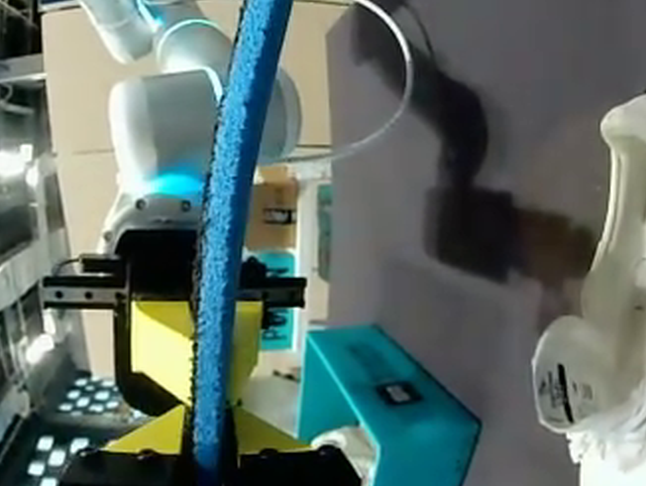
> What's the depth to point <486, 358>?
46.9 centimeters
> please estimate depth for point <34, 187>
609.0 centimeters
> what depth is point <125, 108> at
31.1 centimeters
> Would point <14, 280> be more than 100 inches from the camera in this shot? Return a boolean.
true
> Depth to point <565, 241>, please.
35.2 centimeters
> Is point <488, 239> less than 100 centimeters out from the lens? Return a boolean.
true
